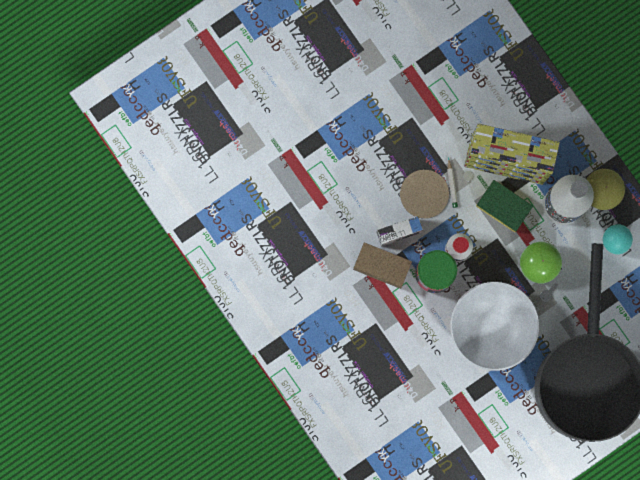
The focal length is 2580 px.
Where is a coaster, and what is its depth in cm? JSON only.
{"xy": [424, 194], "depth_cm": 490.6}
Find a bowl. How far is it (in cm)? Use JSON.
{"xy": [494, 326], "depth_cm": 488.5}
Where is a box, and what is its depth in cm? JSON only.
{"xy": [511, 154], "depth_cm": 469.6}
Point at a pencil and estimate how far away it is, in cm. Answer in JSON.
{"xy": [452, 185], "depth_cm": 490.2}
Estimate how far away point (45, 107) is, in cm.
554.3
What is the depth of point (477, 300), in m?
4.875
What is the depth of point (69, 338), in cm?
550.1
